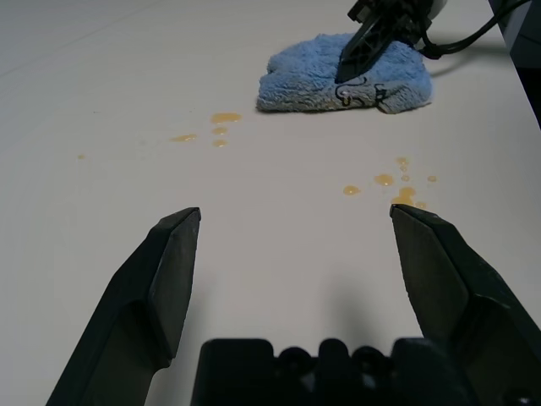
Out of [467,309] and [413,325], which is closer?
[467,309]

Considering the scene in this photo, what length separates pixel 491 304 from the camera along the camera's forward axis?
2.92 inches

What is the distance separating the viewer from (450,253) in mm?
88

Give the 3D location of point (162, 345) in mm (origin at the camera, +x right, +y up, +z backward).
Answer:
(-28, -36, -84)

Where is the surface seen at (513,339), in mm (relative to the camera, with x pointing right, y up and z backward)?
(50, -28, -69)

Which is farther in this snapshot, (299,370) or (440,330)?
(440,330)

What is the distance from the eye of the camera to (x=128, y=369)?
0.07m

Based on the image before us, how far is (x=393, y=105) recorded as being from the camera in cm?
30.5

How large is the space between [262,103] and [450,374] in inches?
11.25

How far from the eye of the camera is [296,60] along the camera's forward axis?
31.0 cm

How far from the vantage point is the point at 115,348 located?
0.228 feet

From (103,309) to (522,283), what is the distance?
196mm

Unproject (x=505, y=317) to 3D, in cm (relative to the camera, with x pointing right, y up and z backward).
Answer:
(5.1, -2.4, -7.1)

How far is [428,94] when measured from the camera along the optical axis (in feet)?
1.01

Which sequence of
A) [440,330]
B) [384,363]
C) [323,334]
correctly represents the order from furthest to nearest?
[323,334] → [440,330] → [384,363]

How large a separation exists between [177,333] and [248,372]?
39mm

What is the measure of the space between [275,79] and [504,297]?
275 mm

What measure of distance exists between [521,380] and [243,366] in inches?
2.22

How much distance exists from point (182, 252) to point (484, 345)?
83 mm

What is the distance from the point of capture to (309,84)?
30.2 centimetres

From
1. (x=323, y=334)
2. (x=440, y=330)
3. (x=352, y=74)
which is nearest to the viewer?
(x=440, y=330)

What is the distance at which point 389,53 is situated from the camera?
31.2 cm

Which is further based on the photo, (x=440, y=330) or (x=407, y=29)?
(x=407, y=29)
